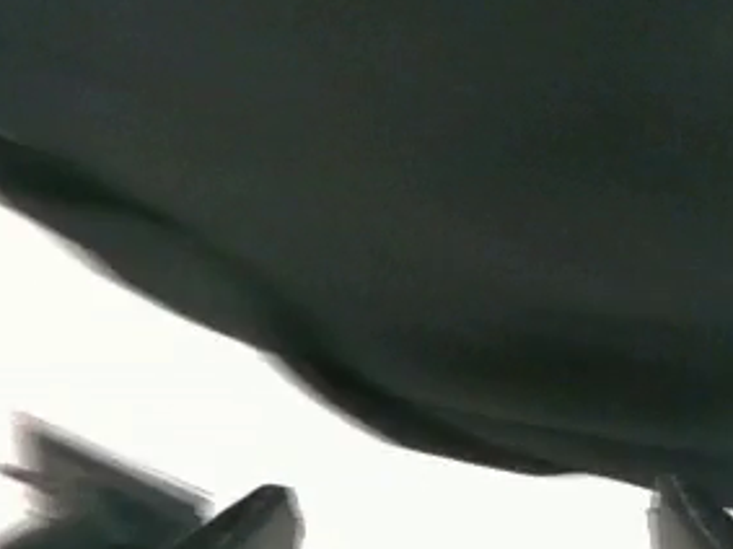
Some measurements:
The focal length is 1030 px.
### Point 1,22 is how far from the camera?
About 36.2 centimetres.

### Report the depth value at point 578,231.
About 21.7 centimetres.

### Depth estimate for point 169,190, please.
About 33.0 centimetres.

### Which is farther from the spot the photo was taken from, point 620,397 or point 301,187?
Point 301,187.

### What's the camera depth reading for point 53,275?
About 50.0 centimetres.

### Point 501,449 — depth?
About 28.9 centimetres.

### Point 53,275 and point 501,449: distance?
About 28.3 centimetres.

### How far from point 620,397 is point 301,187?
About 10.3 centimetres.

